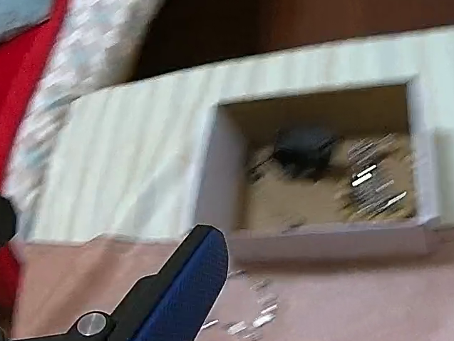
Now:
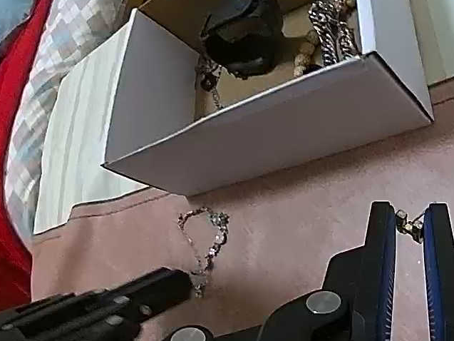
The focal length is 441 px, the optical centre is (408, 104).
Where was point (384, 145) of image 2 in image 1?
[399, 260]
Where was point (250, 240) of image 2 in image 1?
[290, 310]
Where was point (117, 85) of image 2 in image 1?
[197, 162]
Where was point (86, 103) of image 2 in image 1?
[108, 140]
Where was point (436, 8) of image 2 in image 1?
[446, 173]
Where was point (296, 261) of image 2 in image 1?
[325, 326]
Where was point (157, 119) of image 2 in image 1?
[218, 199]
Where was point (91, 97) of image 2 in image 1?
[115, 136]
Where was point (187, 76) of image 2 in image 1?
[237, 164]
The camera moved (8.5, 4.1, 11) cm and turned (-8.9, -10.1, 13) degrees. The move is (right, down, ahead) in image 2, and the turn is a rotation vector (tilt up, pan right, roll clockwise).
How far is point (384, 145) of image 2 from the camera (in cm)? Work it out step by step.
Match in image 1: (399, 260)
Lens distortion: too large to triangulate
Depth by eye ≈ 22.4 cm
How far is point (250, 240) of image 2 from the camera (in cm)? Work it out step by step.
Match in image 1: (290, 310)
Lens distortion: too large to triangulate
Depth by eye ≈ 23.1 cm
